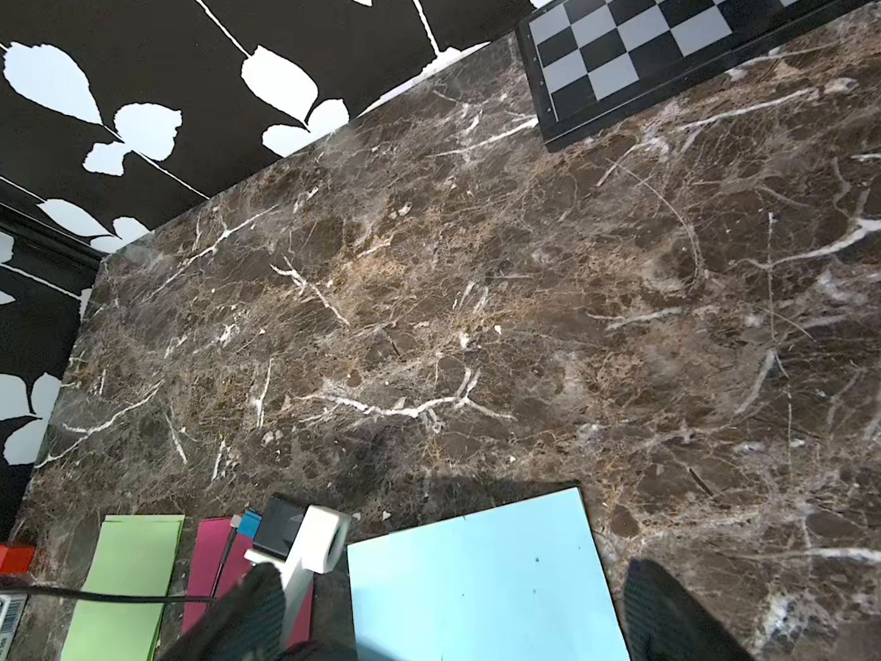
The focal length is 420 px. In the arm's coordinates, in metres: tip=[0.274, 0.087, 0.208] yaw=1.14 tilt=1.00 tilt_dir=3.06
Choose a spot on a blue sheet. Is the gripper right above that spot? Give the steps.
Blue sheet: pixel (482, 594)
Spot straight below the gripper: (603, 565)
Offset right in the picture ~ -0.080 m
Offset up in the picture ~ -0.018 m
Picture right, in the arm's axes = (cos(yaw), sin(yaw)) = (cos(1.14), sin(1.14)) = (0.418, 0.909)
Picture up, in the arm's axes = (-sin(yaw), cos(yaw)) = (-0.909, 0.418)
Move = offset right * picture right + offset up * picture up = -0.080 * (0.418, 0.909) + (-0.018) * (-0.909, 0.418) = (-0.017, -0.080) m
Goal = tip + move = (0.274, 0.087) + (-0.017, -0.080) = (0.257, 0.007) m
Length of the move = sqrt((-0.017)**2 + (-0.080)**2) = 0.082 m
Lined up (within 0.02 m)? 0.082 >= 0.02, so no
